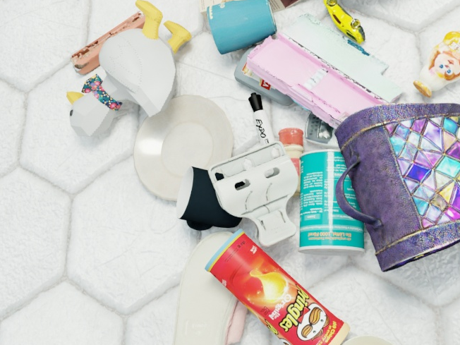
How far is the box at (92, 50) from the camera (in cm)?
123.4
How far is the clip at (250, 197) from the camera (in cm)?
97.6
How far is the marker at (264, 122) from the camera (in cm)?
109.0
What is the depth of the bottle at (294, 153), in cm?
104.6
